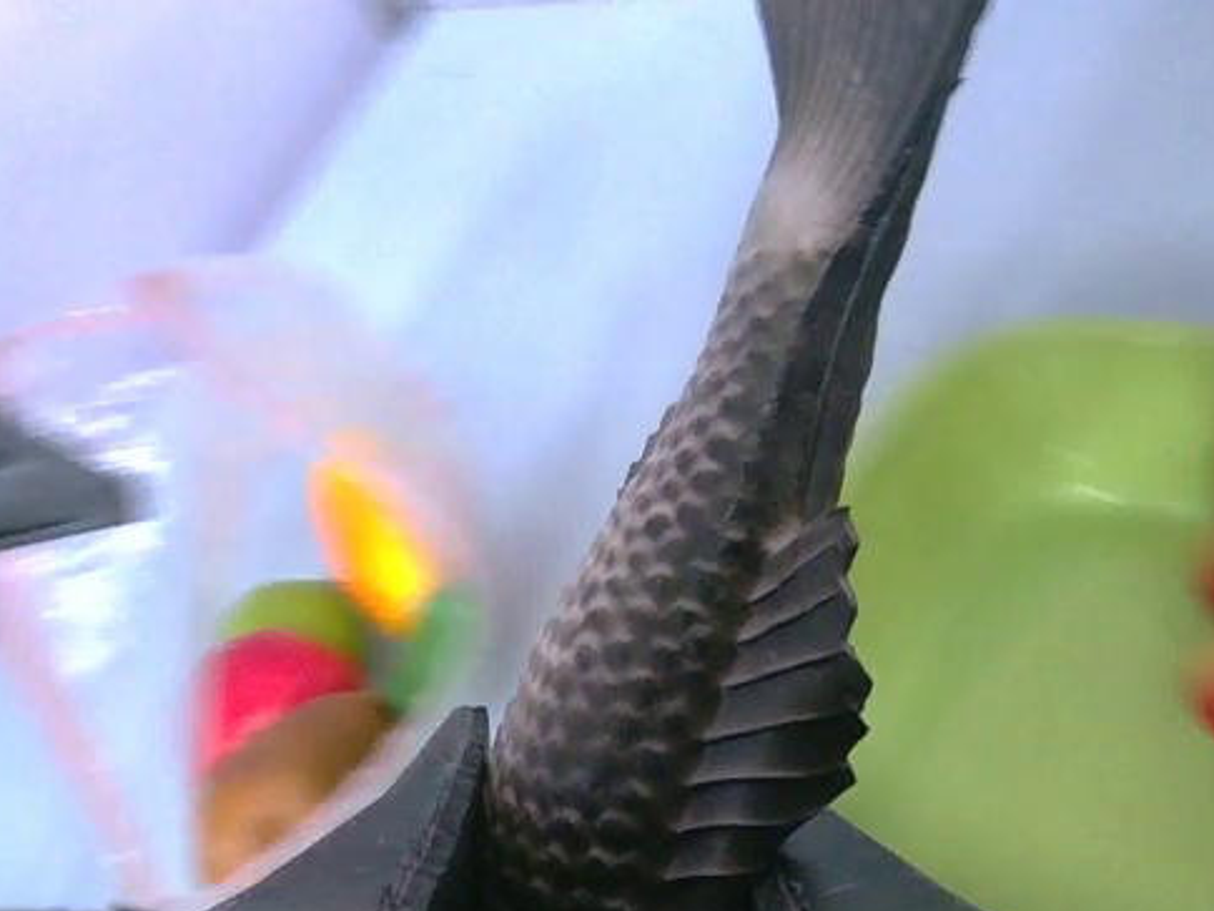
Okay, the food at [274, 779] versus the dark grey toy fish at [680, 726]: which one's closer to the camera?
The dark grey toy fish.

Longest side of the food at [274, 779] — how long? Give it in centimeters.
About 8.9 centimeters.

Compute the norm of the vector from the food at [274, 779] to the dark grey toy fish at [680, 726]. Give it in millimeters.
About 341 millimeters.

